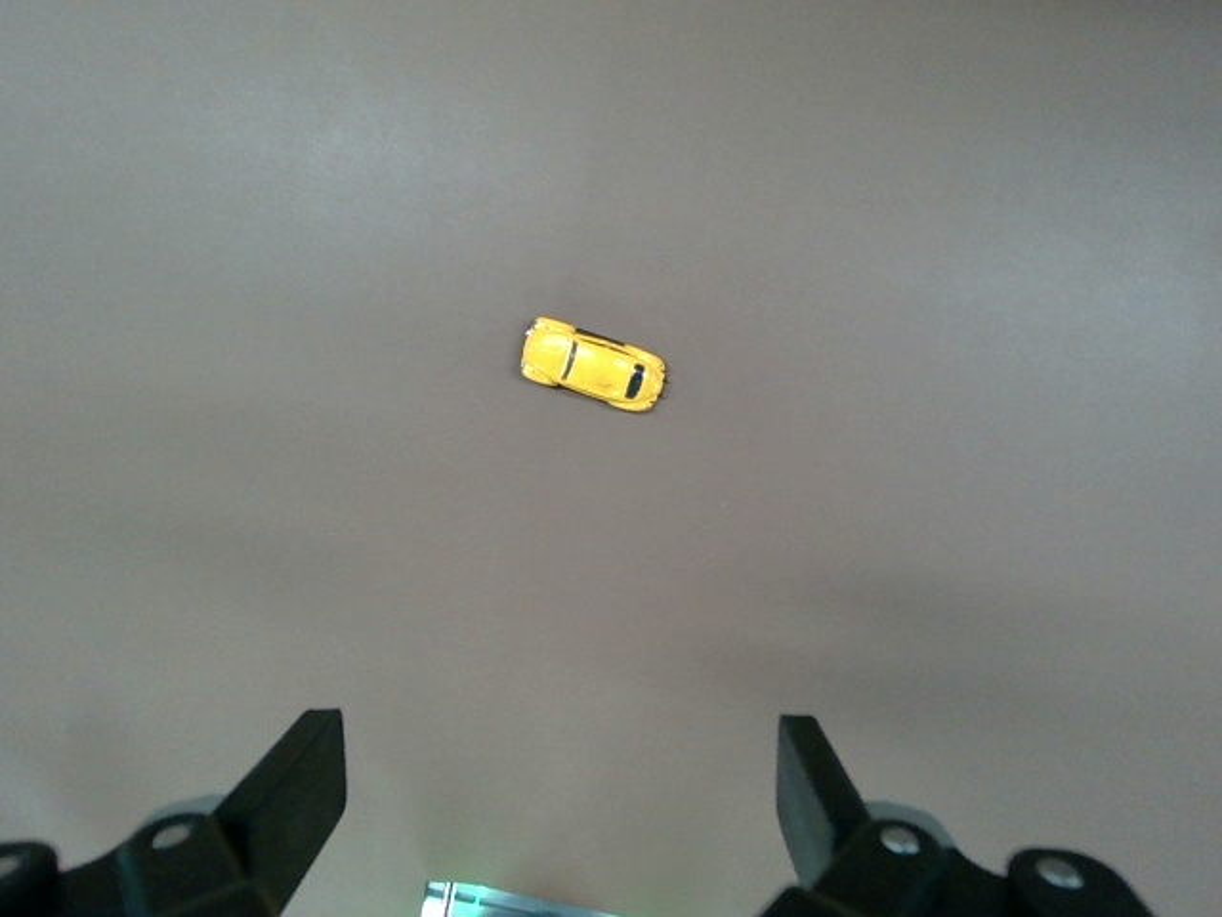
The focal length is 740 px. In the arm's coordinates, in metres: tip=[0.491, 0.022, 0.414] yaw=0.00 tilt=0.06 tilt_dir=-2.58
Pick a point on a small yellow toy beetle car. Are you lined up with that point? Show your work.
Small yellow toy beetle car: at (592, 363)
Spot straight below the gripper: (623, 458)
Gap right in the picture ≈ -0.021 m
Gap up in the picture ≈ 0.074 m
Picture right, in the arm's axes = (cos(yaw), sin(yaw)) = (cos(0.00), sin(0.00)) = (1.000, 0.000)
Picture up, in the arm's axes = (-sin(yaw), cos(yaw)) = (0.000, 1.000)
Move = gap right * picture right + gap up * picture up = -0.021 * (1.000, 0.000) + 0.074 * (0.000, 1.000) = (-0.021, 0.074) m
Target = tip + move = (0.491, 0.022) + (-0.021, 0.074) = (0.470, 0.096) m
Length of the move = sqrt((-0.021)^2 + 0.074^2) = 0.077 m
Lined up (within 0.02 m)? 0.077 >= 0.02, so no
